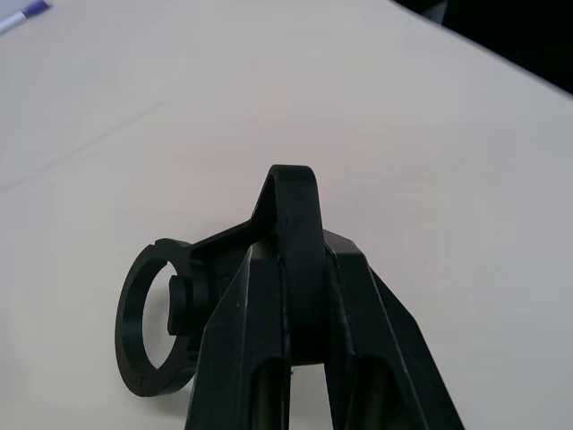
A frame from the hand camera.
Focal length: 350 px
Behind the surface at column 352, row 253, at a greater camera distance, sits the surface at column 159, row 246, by 7.4 cm.
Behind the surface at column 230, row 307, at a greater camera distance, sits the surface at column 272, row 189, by 3.3 cm.
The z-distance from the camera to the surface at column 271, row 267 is 7.1 cm.
